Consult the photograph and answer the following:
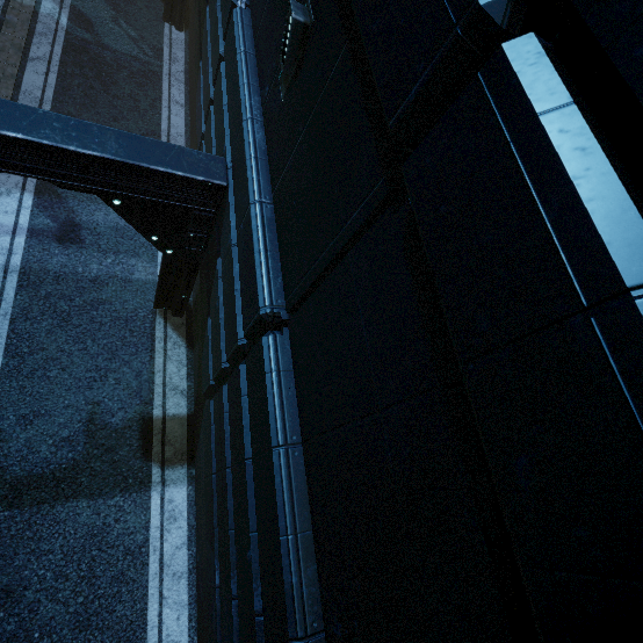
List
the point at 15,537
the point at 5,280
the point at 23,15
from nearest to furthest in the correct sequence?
the point at 15,537 → the point at 5,280 → the point at 23,15

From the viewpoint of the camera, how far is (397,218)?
2.39 metres

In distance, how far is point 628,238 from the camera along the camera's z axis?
1.10m

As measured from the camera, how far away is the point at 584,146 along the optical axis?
1.24 m

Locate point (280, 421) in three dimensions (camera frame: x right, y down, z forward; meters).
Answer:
(-0.40, 0.99, 3.67)

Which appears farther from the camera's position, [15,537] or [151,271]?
[151,271]

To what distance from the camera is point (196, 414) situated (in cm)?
864

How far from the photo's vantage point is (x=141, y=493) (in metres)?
7.91

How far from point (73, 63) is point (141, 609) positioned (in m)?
14.7

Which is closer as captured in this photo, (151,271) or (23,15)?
(151,271)

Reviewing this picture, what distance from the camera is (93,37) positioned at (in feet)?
41.1

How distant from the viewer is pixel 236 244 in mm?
5511

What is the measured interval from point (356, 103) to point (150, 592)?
8.97 metres

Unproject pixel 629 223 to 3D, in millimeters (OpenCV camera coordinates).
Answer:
(957, -304, 1111)

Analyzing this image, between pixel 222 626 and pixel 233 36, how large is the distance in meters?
8.75

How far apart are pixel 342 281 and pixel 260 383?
5.42 feet

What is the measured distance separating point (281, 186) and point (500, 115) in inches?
127

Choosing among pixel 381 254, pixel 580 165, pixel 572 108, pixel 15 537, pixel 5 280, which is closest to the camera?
pixel 580 165

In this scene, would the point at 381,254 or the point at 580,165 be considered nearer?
the point at 580,165

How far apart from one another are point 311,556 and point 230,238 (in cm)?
427

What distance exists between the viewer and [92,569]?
7.11m

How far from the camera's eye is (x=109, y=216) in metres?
10.2

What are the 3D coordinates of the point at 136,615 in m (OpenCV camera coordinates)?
(-3.45, 5.50, 7.10)
